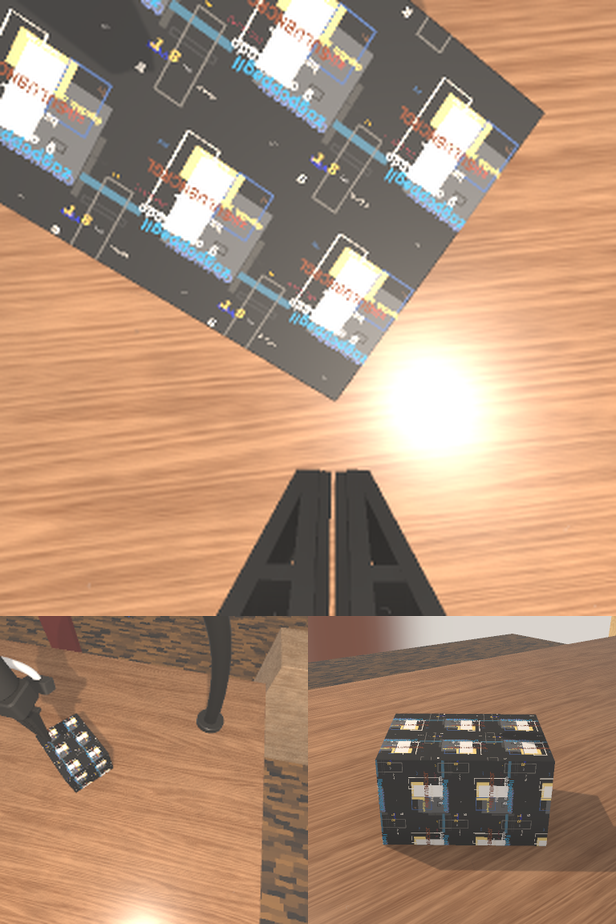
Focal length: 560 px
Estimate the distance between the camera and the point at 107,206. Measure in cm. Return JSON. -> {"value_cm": 20.4}
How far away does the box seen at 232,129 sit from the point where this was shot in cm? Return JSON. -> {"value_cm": 19.9}
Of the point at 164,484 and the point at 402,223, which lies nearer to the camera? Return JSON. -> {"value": "point at 402,223"}
